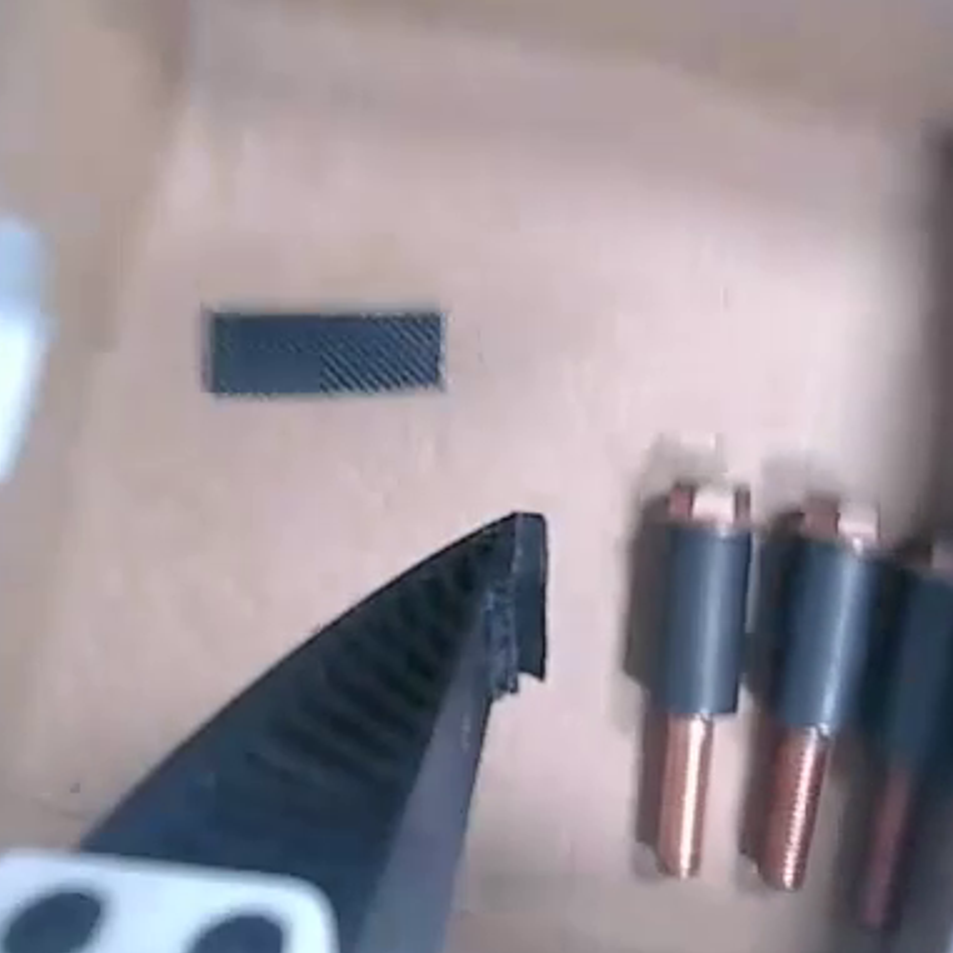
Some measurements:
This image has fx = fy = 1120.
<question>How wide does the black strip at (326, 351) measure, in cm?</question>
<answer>1.8 cm</answer>
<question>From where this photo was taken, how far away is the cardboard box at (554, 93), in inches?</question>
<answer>9.9 in</answer>
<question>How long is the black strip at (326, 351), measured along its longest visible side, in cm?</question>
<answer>5.1 cm</answer>
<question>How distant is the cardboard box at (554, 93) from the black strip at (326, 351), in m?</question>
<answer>0.076 m</answer>
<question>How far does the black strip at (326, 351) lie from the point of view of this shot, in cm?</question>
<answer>24.4 cm</answer>
